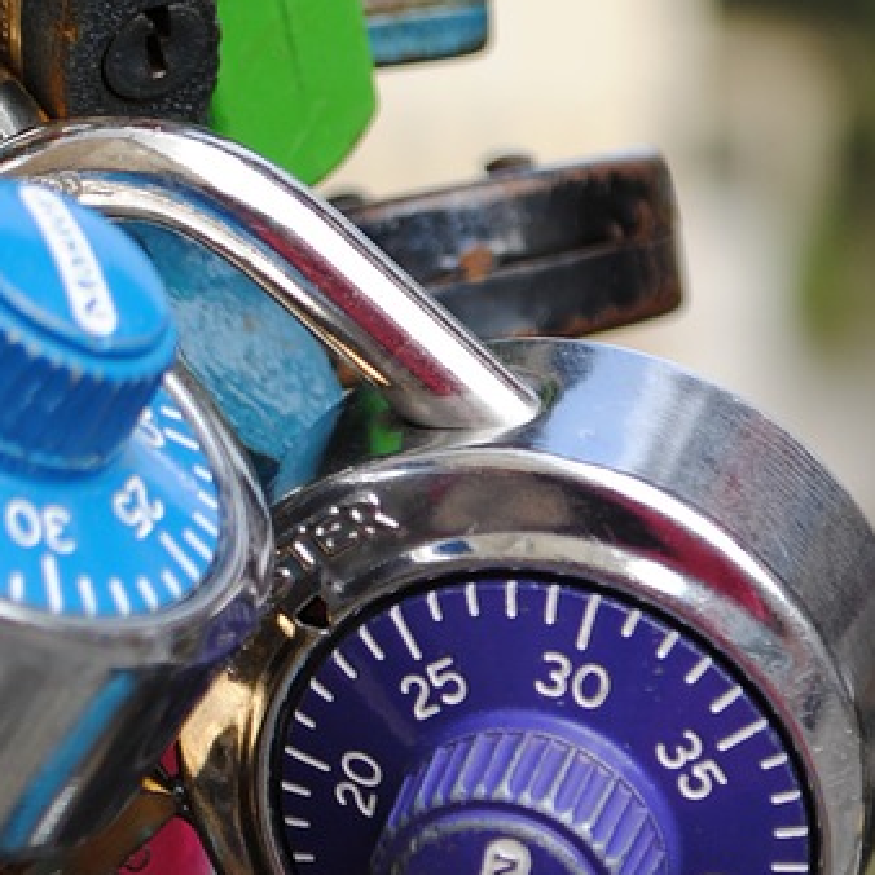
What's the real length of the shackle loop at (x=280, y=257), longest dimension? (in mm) 39 mm.
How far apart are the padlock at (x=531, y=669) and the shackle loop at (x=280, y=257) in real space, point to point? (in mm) 33 mm.
